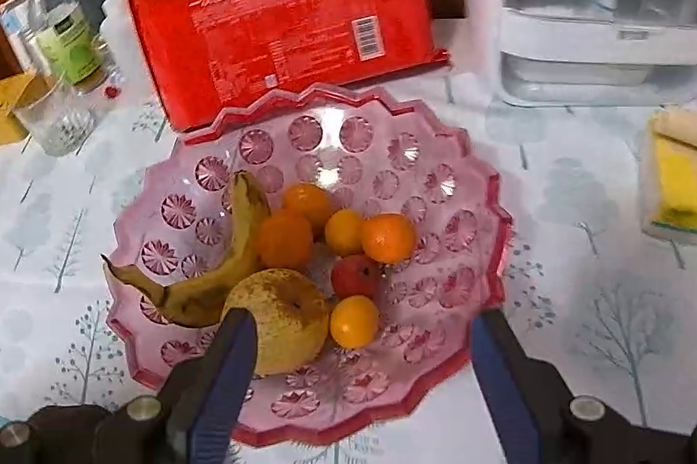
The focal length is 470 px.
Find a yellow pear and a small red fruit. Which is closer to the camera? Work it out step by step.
Yellow pear: at (286, 320), depth: about 25.7 cm
Small red fruit: at (354, 278), depth: about 30.7 cm
Comparison: 25.7 < 30.7
Closer to the camera: yellow pear
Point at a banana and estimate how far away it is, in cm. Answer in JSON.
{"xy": [224, 275], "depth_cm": 30.4}
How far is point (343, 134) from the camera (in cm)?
37.5
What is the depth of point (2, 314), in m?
0.348
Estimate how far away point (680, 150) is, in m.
0.308
